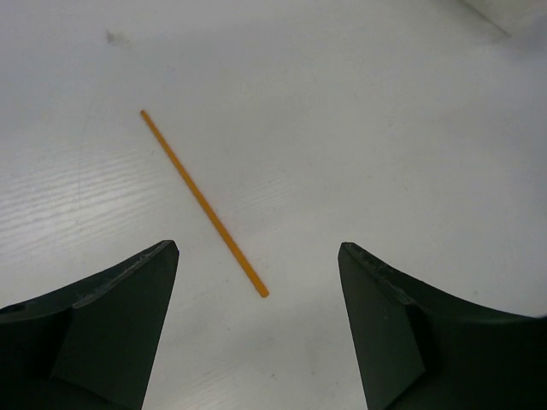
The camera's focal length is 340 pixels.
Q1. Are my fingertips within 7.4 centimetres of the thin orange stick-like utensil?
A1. No

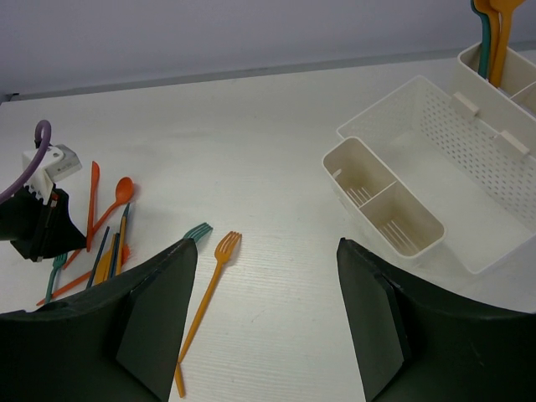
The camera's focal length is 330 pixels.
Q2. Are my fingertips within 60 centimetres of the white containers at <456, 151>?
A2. Yes

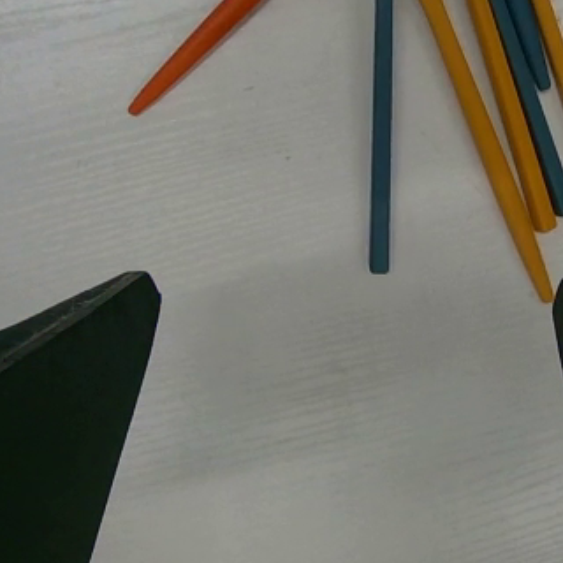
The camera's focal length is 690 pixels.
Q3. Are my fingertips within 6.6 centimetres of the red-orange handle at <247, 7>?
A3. No

